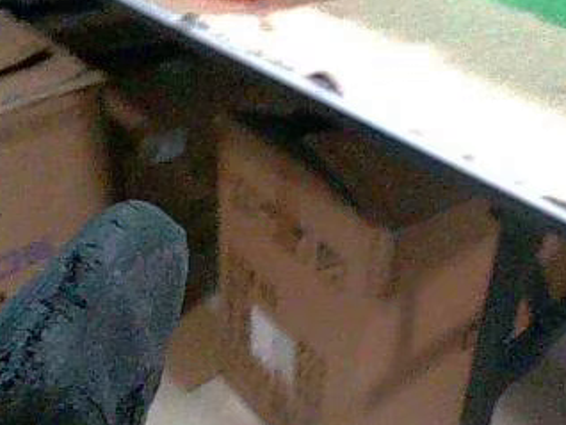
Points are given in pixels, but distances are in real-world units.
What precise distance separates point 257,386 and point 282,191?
1.191 ft

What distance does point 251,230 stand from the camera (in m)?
0.96

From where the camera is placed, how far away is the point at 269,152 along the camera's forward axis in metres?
0.87

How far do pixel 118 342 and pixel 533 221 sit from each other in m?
0.41

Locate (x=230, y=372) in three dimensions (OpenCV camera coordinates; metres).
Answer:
(-0.079, 0.250, 1.163)

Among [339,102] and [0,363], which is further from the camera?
[339,102]

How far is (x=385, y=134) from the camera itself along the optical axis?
52.4 cm

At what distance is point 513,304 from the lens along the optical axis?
0.56 metres

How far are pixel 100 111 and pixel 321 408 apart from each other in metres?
0.48

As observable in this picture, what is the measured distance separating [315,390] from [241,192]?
27.4 cm

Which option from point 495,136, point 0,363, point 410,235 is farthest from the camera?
point 410,235

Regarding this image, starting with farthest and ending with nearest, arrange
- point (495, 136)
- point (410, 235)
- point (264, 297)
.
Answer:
point (264, 297) > point (410, 235) > point (495, 136)

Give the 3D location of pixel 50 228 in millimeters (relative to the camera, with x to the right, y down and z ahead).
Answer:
(-305, 20, 1006)

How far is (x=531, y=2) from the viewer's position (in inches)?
29.27

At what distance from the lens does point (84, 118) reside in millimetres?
964

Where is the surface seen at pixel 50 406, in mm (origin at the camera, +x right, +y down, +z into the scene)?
(-21, 18, 70)

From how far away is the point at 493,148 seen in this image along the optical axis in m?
0.50

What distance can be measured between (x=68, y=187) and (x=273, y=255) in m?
0.29

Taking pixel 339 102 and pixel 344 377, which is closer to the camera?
pixel 339 102

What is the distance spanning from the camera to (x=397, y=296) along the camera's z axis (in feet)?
2.64

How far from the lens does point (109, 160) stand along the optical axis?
1.03 m

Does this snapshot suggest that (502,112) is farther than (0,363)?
Yes

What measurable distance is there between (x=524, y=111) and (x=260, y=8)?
0.30 metres
